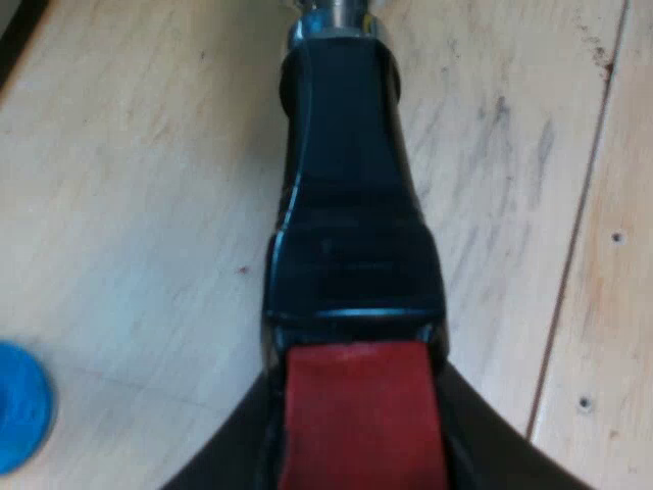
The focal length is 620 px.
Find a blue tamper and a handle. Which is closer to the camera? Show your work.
Blue tamper: at (20, 403), depth ≈ 21.4 cm
Handle: at (347, 204), depth ≈ 9.7 cm
Comparison: 9.7 < 21.4
Answer: handle
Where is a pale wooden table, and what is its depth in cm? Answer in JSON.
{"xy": [134, 153], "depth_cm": 26.4}
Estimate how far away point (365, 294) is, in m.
0.086
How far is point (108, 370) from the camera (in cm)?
23.4
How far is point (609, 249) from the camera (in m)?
0.256
